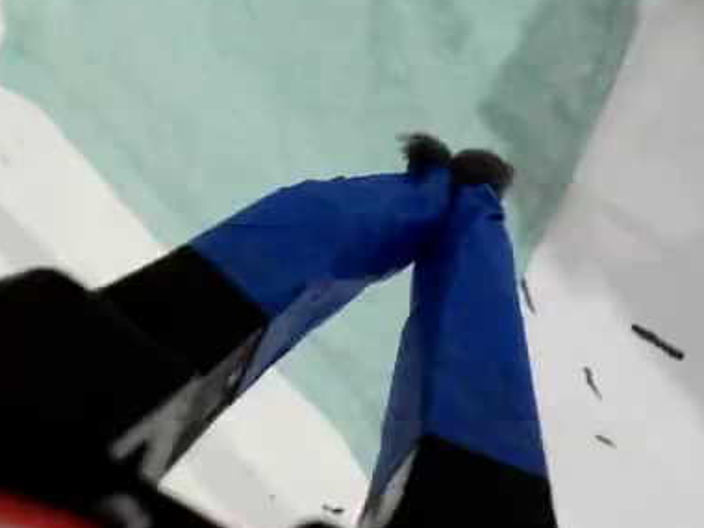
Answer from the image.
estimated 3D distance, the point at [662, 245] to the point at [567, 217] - 2.7 cm.
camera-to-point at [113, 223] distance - 41.0 cm.
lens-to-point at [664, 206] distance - 20.7 cm.
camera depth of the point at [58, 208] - 43.8 cm.
